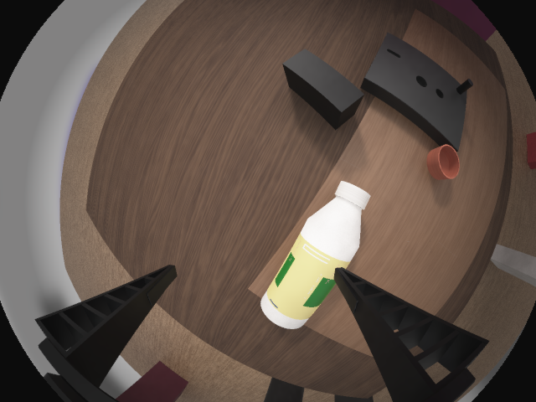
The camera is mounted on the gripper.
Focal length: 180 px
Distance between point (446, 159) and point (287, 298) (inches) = 9.2
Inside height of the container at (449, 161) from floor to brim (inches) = 0.7
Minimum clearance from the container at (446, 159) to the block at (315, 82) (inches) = 3.9
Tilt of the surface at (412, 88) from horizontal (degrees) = 0
